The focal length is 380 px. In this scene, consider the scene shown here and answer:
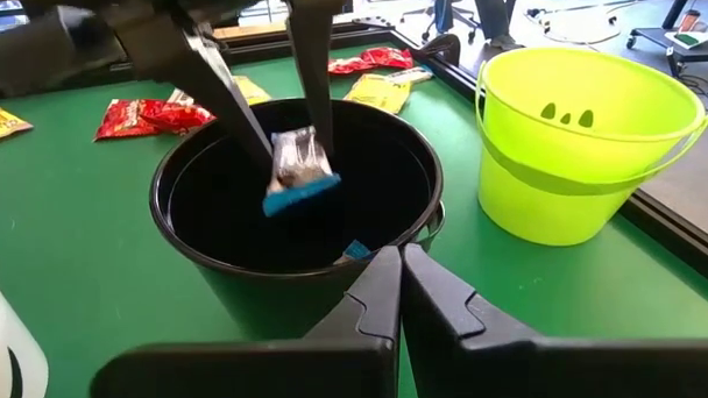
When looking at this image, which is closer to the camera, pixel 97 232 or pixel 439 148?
pixel 97 232

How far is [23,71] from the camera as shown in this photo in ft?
0.46

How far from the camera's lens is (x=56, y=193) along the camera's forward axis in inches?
14.04

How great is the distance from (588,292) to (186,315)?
0.29 metres

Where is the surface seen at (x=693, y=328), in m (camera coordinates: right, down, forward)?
(0.232, 0.089, 0.247)

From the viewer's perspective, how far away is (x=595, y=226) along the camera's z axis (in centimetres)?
28.9

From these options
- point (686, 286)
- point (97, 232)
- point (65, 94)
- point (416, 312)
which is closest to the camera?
point (416, 312)

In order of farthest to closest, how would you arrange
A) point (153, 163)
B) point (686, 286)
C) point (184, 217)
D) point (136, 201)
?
point (153, 163) → point (136, 201) → point (686, 286) → point (184, 217)

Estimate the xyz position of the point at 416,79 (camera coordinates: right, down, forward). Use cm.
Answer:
(8.8, -16.7, 52.4)

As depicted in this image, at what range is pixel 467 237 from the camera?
1.026 feet

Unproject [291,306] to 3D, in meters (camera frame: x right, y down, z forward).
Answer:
(-0.027, 0.046, 0.164)

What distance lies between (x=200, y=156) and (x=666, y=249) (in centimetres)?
36.2

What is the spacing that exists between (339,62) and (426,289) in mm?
523

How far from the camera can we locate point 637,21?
339.0 centimetres

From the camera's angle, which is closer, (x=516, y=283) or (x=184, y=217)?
(x=184, y=217)

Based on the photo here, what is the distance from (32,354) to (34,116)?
1.187 ft

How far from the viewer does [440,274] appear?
0.08 meters

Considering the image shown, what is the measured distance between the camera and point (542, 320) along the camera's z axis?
255mm

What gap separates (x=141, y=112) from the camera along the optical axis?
44.8cm

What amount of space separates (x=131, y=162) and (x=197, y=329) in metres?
0.23

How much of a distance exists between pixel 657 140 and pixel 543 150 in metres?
0.06

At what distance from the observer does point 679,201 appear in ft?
5.15

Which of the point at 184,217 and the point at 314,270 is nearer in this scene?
the point at 314,270
